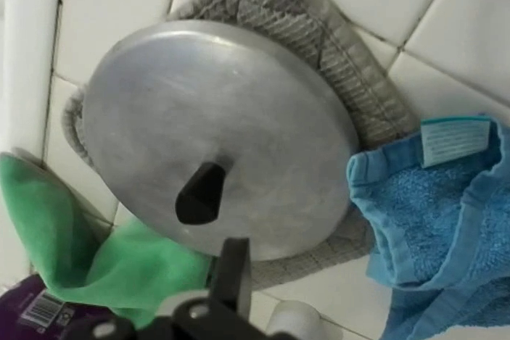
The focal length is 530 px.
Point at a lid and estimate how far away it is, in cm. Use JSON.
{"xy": [220, 137], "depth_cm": 27.1}
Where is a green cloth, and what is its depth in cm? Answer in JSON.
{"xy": [123, 273], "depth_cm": 35.3}
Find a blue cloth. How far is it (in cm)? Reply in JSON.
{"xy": [458, 213], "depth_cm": 27.3}
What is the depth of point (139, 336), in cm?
11.3
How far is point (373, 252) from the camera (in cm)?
30.4
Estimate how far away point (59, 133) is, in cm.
33.9
